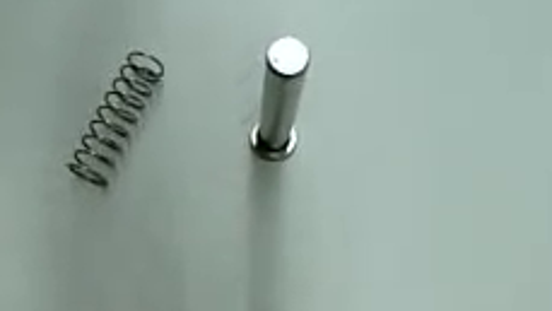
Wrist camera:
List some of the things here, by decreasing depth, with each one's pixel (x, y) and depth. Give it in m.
metal spring: [107, 133], 0.188 m
metal cylinder: [273, 138], 0.173 m

